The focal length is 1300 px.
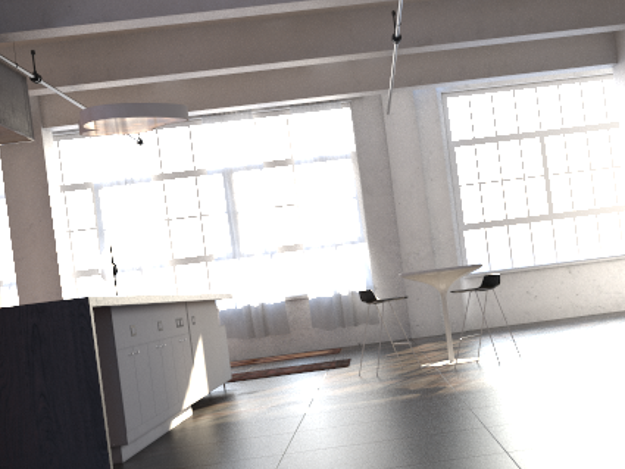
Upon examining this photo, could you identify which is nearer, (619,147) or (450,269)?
(450,269)

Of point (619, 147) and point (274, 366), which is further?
point (619, 147)

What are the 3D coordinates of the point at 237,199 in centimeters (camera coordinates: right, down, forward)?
(-113, -54, 2040)

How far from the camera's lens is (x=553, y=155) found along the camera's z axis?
20.5 metres

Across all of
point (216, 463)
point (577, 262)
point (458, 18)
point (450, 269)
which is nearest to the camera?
point (216, 463)

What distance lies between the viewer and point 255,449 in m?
7.48

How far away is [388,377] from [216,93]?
679 centimetres

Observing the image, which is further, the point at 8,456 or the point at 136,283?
the point at 136,283

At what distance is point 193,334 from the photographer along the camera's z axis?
10.9 m

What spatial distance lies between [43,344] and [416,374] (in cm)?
584

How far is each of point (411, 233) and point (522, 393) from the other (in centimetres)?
1149

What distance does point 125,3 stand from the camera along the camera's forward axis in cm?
1195

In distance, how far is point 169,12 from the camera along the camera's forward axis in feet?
39.1

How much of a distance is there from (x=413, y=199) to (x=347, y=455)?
44.9ft

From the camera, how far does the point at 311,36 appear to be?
48.5ft

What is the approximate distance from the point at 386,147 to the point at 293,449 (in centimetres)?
1338

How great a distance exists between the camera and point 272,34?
14797 millimetres

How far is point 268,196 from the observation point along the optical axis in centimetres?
2036

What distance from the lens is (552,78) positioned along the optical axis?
2040cm

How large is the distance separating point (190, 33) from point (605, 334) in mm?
5710

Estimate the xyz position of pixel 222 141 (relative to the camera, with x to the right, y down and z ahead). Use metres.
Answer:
(-1.36, -1.41, 20.44)

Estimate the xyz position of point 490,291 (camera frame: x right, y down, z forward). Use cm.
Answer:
(279, 90, 2031)

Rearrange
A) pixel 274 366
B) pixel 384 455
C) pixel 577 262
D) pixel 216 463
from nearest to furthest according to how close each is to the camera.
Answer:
pixel 384 455, pixel 216 463, pixel 274 366, pixel 577 262
